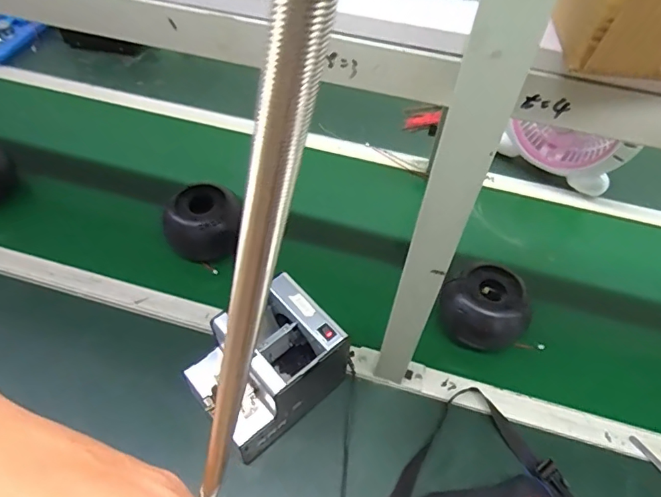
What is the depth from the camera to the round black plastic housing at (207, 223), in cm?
83.7
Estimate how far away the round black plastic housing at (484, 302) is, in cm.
73.5
